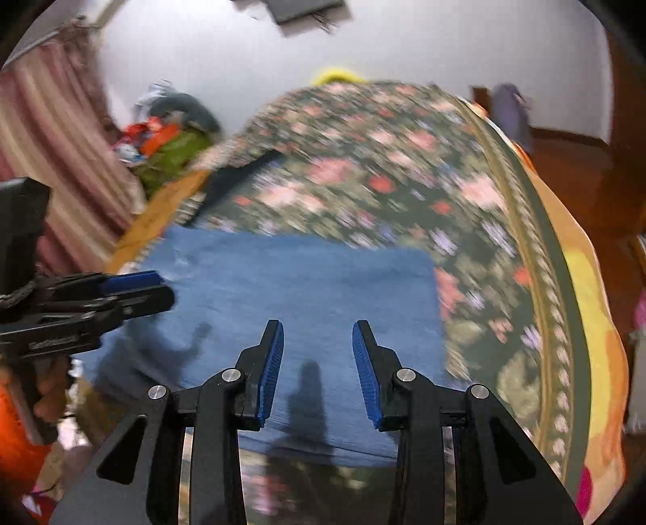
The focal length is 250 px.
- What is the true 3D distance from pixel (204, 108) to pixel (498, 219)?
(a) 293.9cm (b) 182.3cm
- (b)
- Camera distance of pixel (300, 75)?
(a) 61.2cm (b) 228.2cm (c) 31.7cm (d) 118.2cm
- (d)
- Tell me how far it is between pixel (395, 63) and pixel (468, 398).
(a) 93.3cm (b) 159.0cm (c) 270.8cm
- (b)
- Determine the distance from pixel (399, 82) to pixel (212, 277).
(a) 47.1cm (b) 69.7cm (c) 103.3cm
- (b)
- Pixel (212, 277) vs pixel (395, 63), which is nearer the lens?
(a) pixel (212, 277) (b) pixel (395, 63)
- (a)
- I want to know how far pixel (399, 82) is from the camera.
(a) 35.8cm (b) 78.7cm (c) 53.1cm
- (c)
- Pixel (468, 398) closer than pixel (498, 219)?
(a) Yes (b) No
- (a)
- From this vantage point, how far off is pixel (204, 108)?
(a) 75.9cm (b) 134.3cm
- (b)
